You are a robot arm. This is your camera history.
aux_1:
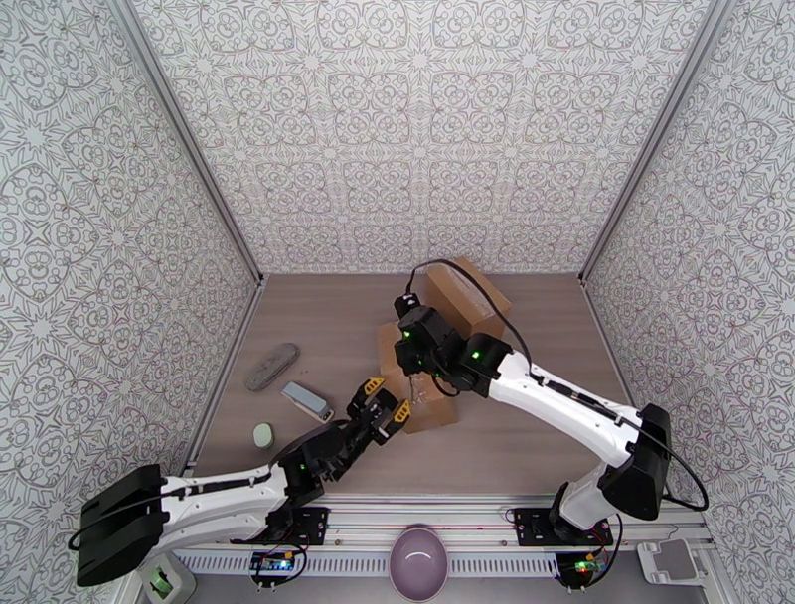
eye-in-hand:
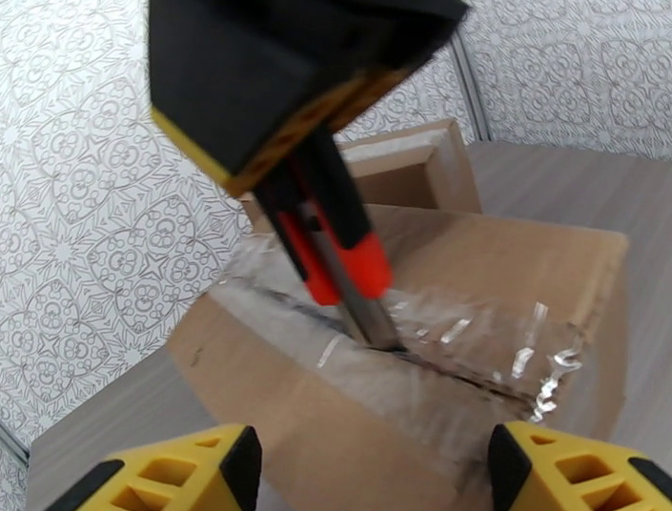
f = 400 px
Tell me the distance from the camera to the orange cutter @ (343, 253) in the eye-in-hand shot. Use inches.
Its depth is about 4.7 in.

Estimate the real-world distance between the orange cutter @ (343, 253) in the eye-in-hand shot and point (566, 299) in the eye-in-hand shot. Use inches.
It's about 2.8 in.

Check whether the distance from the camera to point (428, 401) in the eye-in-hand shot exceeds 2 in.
yes

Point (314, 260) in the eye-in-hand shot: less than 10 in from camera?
yes

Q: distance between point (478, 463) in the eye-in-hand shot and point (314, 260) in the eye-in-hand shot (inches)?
Around 3.2 in, point to point.

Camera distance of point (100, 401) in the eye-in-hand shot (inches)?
Depth: 20.2 in.

